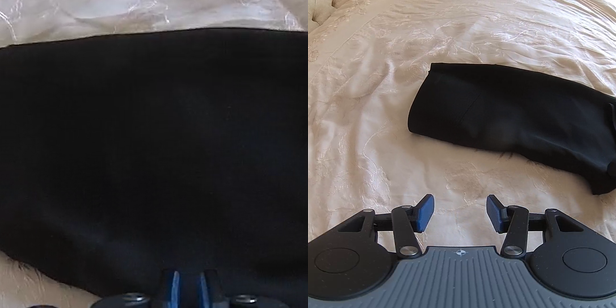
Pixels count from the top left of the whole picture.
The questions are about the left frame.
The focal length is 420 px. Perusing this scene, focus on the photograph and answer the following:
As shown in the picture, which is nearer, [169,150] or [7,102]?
[169,150]

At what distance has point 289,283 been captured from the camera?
17.6cm

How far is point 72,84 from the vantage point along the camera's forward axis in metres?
0.28

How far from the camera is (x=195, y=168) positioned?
224 millimetres

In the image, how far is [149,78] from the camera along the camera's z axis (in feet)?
0.87

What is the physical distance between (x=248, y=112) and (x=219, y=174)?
0.136 ft

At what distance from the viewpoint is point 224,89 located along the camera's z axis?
0.24 metres

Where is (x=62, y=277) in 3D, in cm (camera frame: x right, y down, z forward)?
(-5.2, 6.8, 22.3)

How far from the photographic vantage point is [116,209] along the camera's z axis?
23.1cm

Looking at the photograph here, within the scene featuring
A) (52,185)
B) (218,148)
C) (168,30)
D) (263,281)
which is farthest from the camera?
(168,30)

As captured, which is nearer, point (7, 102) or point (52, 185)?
point (52, 185)

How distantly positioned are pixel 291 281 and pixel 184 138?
100 mm

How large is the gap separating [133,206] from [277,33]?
0.451ft

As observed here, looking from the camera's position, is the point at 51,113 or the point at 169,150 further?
the point at 51,113

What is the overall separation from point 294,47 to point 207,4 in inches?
3.22

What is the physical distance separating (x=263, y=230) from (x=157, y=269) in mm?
55

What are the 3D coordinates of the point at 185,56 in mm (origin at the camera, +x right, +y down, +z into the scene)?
(19, -62, 263)

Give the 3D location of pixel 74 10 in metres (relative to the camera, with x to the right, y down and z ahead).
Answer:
(-0.068, -0.121, 0.340)

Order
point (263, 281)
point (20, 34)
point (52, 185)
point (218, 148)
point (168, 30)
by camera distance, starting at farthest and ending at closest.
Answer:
point (20, 34)
point (168, 30)
point (52, 185)
point (218, 148)
point (263, 281)

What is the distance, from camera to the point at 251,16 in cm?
27.3

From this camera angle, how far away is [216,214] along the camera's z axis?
0.21 meters

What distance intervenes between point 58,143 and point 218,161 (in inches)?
4.16

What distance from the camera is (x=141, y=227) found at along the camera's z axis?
0.22m
